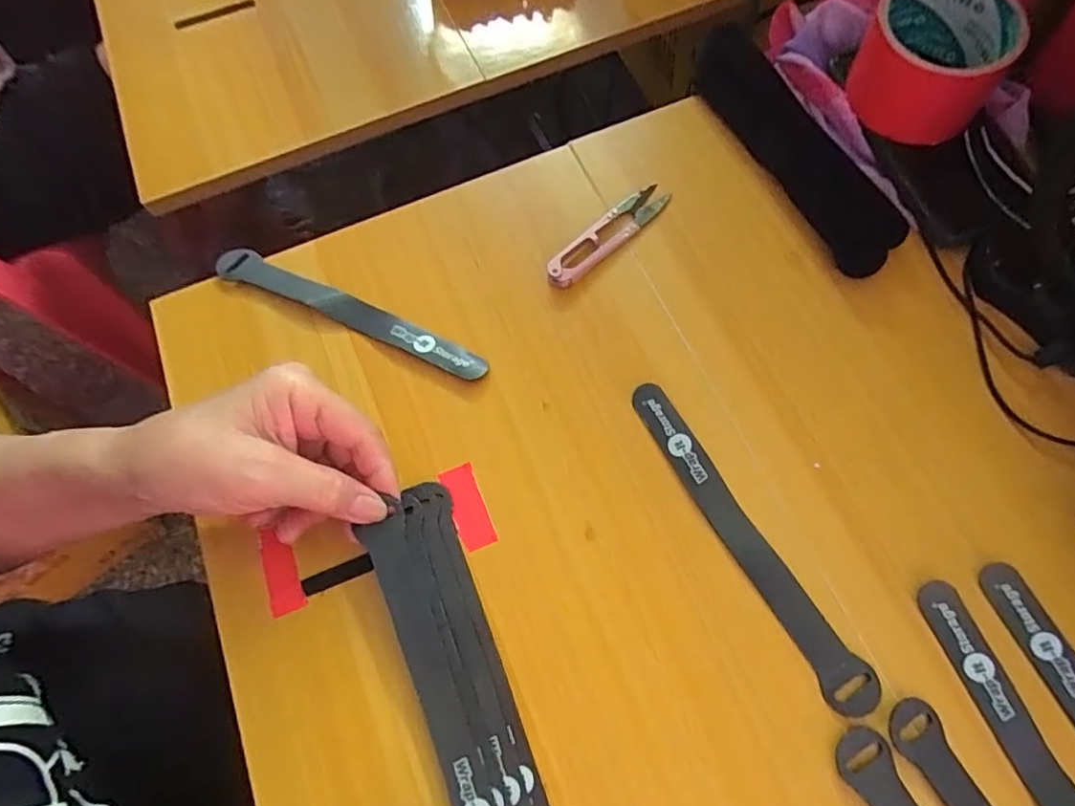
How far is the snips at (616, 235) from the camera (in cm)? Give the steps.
Edge pixels: (549, 282), (661, 191)
True size ≈ 9.3 cm
Size in pixels = √((661 - 549)² + (282 - 191)²) = 144 px
Focal length ≈ 560 px
Distance = focal length · true size / size in pixels = 560 · 9.3 / 144 = 36.2 cm
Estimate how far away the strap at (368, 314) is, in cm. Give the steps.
Edge pixels: (219, 258), (489, 371)
True size ≈ 18.5 cm
Size in pixels = √((489 - 219)² + (371 - 258)²) = 293 px
Distance = focal length · true size / size in pixels = 560 · 18.5 / 293 = 35.4 cm
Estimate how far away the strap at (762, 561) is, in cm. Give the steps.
Edge pixels: (648, 383), (868, 714)
True size ≈ 20.9 cm
Size in pixels = √((868 - 648)² + (714 - 383)²) = 397 px
Distance = focal length · true size / size in pixels = 560 · 20.9 / 397 = 29.5 cm
